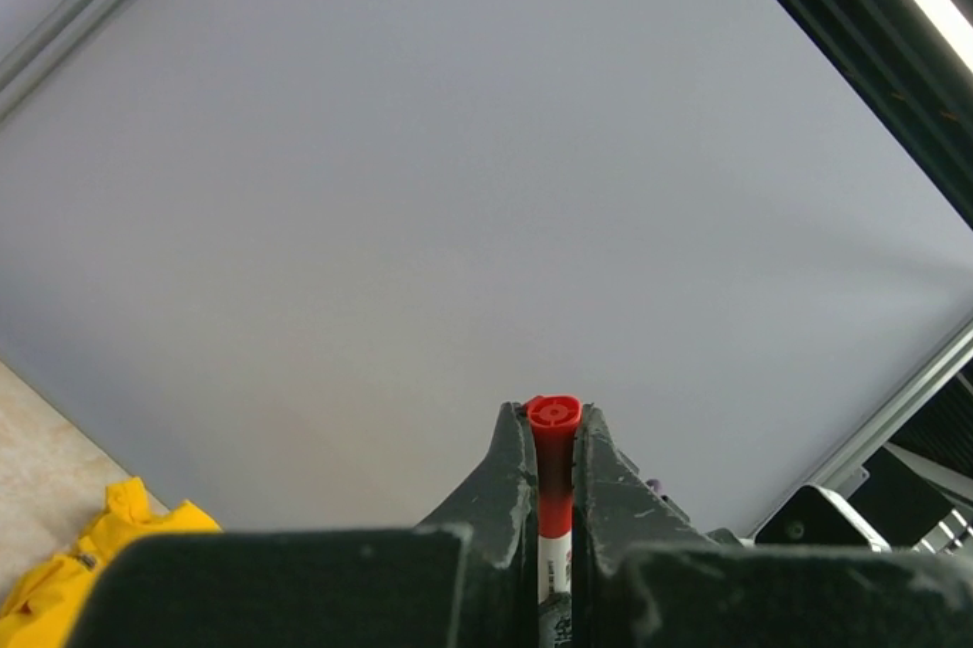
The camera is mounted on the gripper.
Q1. Camera-relative depth: does the red cap at x=555, y=410 move closer or farther to get to the yellow cloth at x=16, y=647?
A1. Closer

Q2. Horizontally, relative to the red cap at x=555, y=410, is the yellow cloth at x=16, y=647 left or right in the picture?
A2. Left

